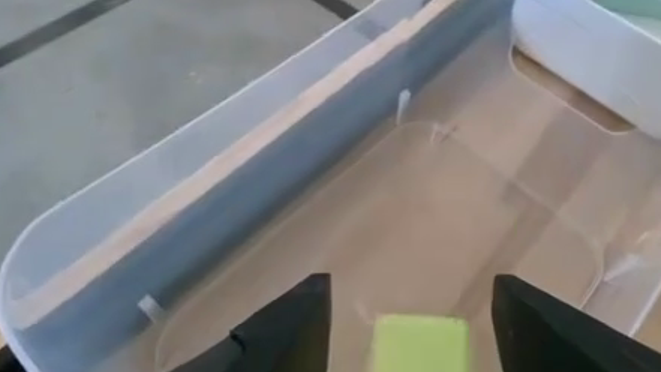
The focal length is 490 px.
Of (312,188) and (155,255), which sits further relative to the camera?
(312,188)

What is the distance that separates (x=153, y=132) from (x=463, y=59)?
3.832ft

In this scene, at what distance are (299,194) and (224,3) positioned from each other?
1.526 m

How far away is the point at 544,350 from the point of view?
0.257 ft

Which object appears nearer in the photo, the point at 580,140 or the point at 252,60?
the point at 580,140

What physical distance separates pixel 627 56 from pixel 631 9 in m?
0.059

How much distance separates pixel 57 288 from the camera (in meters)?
0.131

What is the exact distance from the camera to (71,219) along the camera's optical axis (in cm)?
12.8

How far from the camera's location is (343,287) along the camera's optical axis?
0.651 ft

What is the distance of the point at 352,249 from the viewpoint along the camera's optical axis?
0.208 m

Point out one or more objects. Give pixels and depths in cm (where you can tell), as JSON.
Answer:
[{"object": "clear bin", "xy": [270, 182]}, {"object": "yellow-green cube", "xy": [418, 360], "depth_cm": 15.5}]

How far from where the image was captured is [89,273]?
0.141 m

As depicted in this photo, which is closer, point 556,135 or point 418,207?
point 418,207

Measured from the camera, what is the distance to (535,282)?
199 mm

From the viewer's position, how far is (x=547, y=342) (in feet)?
0.253

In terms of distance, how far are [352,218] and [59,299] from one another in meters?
0.118

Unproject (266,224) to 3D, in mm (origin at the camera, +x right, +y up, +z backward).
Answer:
(-27, -17, -211)

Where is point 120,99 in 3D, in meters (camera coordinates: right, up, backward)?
(-0.559, 0.229, -1.376)
